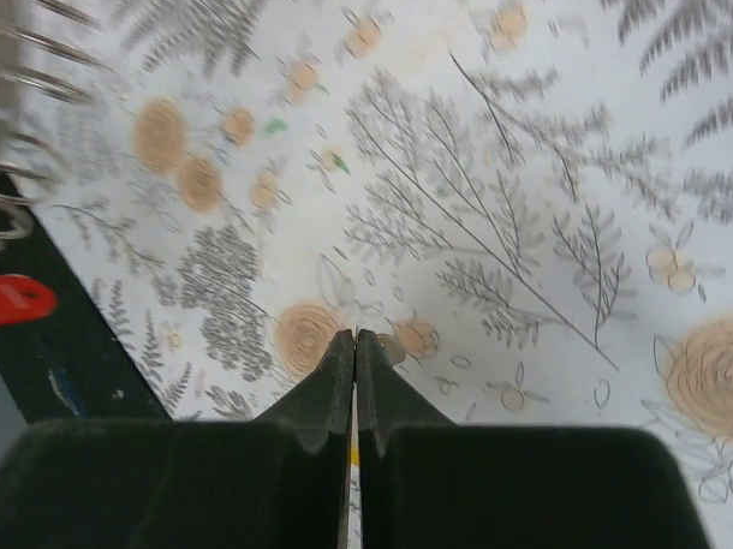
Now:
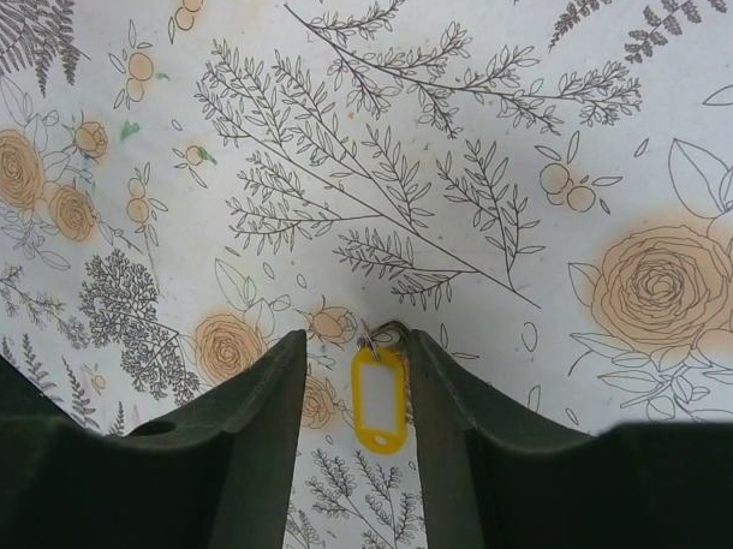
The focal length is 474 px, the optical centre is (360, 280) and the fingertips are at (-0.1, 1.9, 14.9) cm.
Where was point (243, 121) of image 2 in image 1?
[384, 143]
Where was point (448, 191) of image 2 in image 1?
[558, 246]
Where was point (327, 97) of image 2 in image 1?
[468, 141]
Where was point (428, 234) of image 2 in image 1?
[529, 280]
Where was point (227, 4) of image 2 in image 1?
[399, 42]
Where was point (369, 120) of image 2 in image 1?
[501, 169]
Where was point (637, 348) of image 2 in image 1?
[703, 429]
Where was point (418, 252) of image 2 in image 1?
[516, 294]
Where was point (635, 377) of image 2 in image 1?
[694, 454]
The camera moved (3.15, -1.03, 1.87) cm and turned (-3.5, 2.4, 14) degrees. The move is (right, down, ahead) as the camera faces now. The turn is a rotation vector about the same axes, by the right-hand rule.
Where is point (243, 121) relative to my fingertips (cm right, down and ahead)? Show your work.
Same point in image 1: (384, 143)
Lens distortion: small
Without the rotation = (384, 143) rotated by (3.5, -2.4, -14) degrees = (327, 112)
Shift in x = 327 - 243 = 84 px
Pixels from centre = 327 - 360 = -33 px
Depth = (focal length · move right - pixels from centre · move ahead) / shift = (474 · 3.15 - (-33) · 1.87) / 84 = (1493.1 - (-61.71)) / 84 = 1554.81 / 84 = 18.5 cm
Right of the camera = (x - centre x) · depth / focal length = (243 - 360) · 18.5 / 474 = -4.6 cm
Down from the camera = (y - centre y) · depth / focal length = (121 - 280) · 18.5 / 474 = -6.2 cm
From the fingertips = (right, down, depth) - fingertips = (-4.6, -6.2, 18.5) - (-0.1, 1.9, 14.9) = (-4.5, -8.1, 3.6) cm
Would closing now pinch that exact spot? no
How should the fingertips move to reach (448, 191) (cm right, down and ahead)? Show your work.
Same point in image 1: (558, 246)
Lens distortion: small
Without the rotation = (558, 246) rotated by (3.5, -2.4, -14) degrees = (520, 173)
Shift in x = 520 - 448 = 72 px
Pixels from centre = 520 - 360 = 160 px
Depth = (focal length · move right - pixels from centre · move ahead) / shift = (474 · 3.15 - 160 · 1.87) / 72 = (1493.1 - 299.2) / 72 = 1193.9 / 72 = 16.6 cm
Right of the camera = (x - centre x) · depth / focal length = (448 - 360) · 16.6 / 474 = 3.1 cm
Down from the camera = (y - centre y) · depth / focal length = (191 - 280) · 16.6 / 474 = -3.1 cm
From the fingertips = (right, down, depth) - fingertips = (3.1, -3.1, 16.6) - (-0.1, 1.9, 14.9) = (3.2, -5.0, 1.7) cm
Would closing now pinch that exact spot? no
